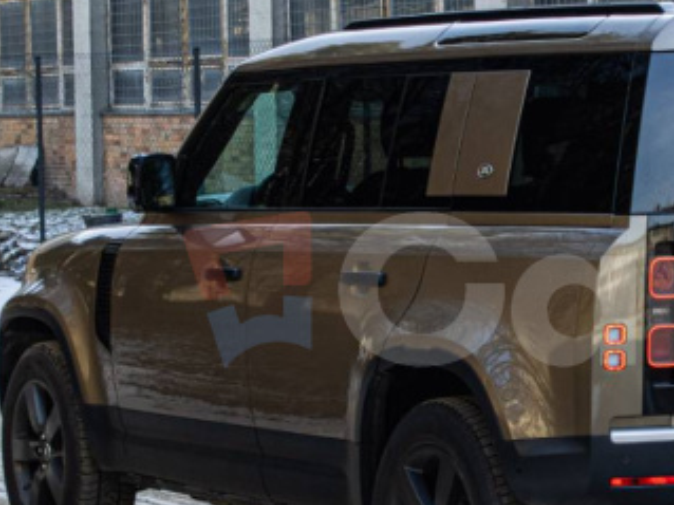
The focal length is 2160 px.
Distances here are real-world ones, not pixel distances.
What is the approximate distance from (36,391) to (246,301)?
5.17ft

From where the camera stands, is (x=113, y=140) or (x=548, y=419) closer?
(x=548, y=419)

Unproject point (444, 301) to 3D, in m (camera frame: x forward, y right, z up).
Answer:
(6.60, 0.33, -0.15)

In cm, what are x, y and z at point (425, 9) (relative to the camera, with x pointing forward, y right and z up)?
(2884, 118, 324)

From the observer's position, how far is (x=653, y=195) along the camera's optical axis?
6137 millimetres

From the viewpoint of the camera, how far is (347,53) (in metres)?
7.48

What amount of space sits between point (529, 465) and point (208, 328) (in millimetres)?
1894

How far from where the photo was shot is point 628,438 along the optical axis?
605 centimetres

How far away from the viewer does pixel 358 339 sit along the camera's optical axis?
694 centimetres

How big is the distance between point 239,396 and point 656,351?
1.94 metres

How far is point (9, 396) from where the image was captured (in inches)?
354

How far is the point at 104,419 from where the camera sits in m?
8.34

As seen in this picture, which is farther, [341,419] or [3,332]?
[3,332]

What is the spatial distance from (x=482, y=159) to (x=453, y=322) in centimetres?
56

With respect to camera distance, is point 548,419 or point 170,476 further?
point 170,476

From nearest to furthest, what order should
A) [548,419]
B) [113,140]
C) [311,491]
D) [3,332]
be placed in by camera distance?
[548,419], [311,491], [3,332], [113,140]

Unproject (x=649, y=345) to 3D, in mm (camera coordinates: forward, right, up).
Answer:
(6068, 885, -263)

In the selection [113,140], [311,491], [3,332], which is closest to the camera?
[311,491]

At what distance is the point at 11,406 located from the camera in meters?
8.95

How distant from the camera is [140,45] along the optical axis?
1389 inches

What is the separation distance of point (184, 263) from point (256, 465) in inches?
33.9

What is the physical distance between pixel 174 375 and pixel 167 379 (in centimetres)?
5

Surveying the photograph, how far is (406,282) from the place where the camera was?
22.3ft
